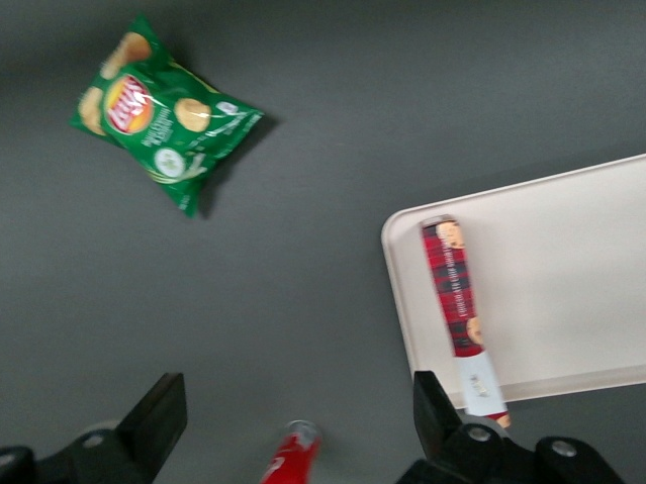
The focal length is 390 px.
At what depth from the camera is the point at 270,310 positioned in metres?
0.538

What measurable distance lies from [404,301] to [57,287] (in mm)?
515

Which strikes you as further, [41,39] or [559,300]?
[41,39]

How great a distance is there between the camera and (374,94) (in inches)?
19.25

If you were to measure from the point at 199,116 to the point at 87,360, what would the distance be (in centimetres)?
41.3

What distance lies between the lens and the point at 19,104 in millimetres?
572

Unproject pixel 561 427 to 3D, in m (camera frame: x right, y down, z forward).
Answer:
(0.302, 0.236, 0.488)

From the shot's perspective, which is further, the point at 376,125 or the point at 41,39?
the point at 41,39

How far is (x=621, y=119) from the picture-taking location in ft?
1.465

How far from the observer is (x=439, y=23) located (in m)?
0.469

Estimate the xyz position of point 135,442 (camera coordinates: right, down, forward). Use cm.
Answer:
(-5.4, 5.8, 11.2)

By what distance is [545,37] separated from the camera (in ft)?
1.483

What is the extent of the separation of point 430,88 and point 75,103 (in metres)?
0.488

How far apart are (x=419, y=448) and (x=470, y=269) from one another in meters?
0.252

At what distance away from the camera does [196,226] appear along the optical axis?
1.784ft

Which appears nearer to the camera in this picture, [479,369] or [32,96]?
[479,369]

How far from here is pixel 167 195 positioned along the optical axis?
546 mm
